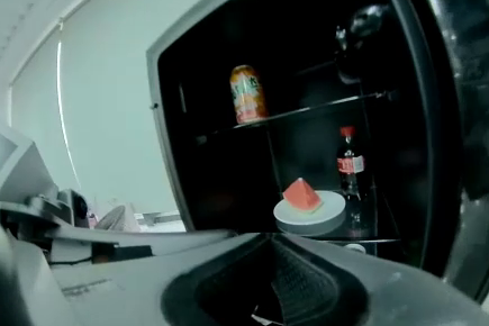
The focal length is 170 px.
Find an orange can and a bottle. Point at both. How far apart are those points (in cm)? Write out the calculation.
Orange can: pixel (248, 96), depth ≈ 29.7 cm
Bottle: pixel (351, 160), depth ≈ 31.2 cm
Gap across the image ≈ 22.9 cm
Depth gap = 31.2 - 29.7 = 1.5 cm
Distance = √(gap across the image² + depth gap²) = √(22.9² + 1.5²) = 22.9 cm
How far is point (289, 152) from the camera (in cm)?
48.0
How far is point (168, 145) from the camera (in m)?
0.24
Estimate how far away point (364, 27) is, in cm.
13.6
